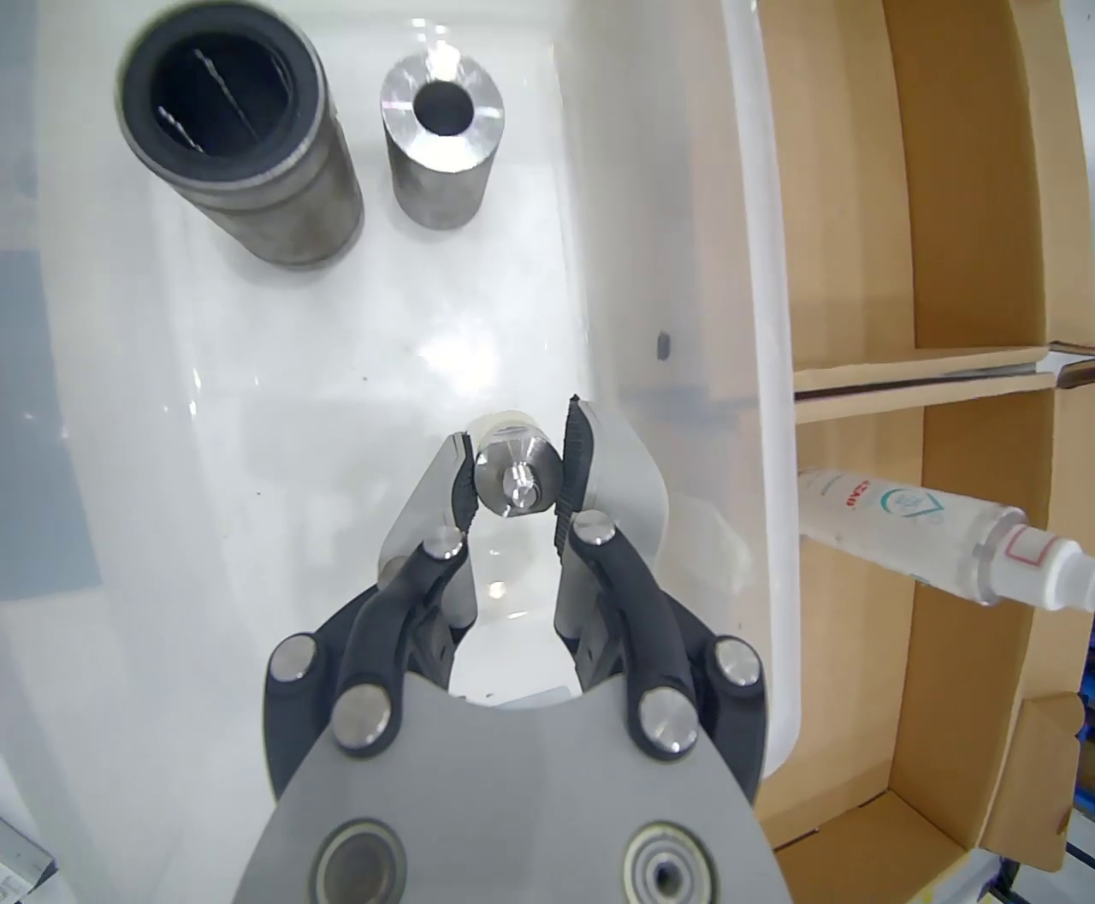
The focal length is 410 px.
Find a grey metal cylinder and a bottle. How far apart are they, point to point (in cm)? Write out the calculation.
Grey metal cylinder: at (442, 114), depth ≈ 12.7 cm
Bottle: at (884, 528), depth ≈ 17.0 cm
Gap across the image ≈ 23.4 cm
Depth gap = 17.0 - 12.7 = 4.3 cm
Distance = √(gap across the image² + depth gap²) = √(23.4² + 4.3²) = 23.8 cm
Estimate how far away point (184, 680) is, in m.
0.167
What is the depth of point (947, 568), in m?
0.146
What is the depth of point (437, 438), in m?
0.182
